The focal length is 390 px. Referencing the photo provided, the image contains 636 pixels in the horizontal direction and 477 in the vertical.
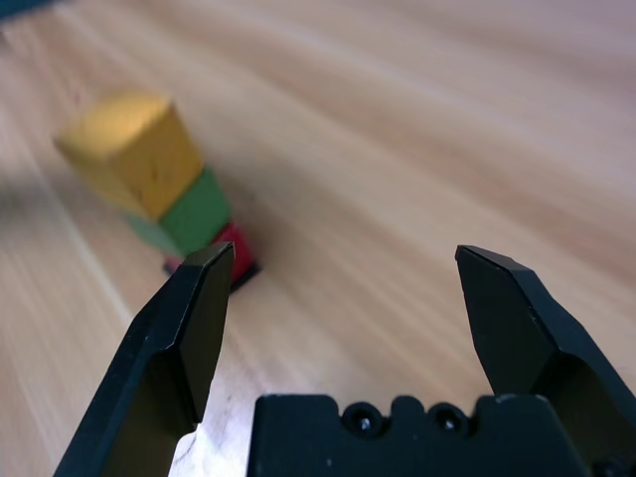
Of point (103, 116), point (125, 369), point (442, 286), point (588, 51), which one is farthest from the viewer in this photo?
point (588, 51)

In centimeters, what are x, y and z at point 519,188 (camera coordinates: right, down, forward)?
(13.9, -3.2, 26.2)

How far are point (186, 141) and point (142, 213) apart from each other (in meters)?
0.038

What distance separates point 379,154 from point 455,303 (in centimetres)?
13.4

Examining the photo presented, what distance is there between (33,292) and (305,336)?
19.1 cm

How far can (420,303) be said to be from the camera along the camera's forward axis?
0.220m

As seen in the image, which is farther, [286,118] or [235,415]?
[286,118]

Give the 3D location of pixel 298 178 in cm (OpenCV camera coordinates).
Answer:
(-1.0, -4.4, 29.8)

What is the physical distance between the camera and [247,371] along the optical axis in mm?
211

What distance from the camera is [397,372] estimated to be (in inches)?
7.83

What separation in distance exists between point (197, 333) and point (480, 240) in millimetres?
199

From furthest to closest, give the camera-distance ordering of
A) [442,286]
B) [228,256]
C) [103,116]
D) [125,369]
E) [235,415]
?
[442,286]
[235,415]
[103,116]
[228,256]
[125,369]

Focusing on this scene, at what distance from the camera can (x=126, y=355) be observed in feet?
0.252

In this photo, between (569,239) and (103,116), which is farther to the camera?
(569,239)

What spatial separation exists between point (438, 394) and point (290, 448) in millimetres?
155

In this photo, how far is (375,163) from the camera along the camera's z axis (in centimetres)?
29.7

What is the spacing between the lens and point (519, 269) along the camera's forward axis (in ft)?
0.331

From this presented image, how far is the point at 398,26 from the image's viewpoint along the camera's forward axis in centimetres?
42.4

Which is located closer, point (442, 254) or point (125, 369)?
point (125, 369)

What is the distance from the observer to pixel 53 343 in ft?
0.778

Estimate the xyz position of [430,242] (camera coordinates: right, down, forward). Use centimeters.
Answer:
(7.4, 0.4, 24.5)

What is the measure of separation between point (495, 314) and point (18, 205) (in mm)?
368

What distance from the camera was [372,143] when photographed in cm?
31.1
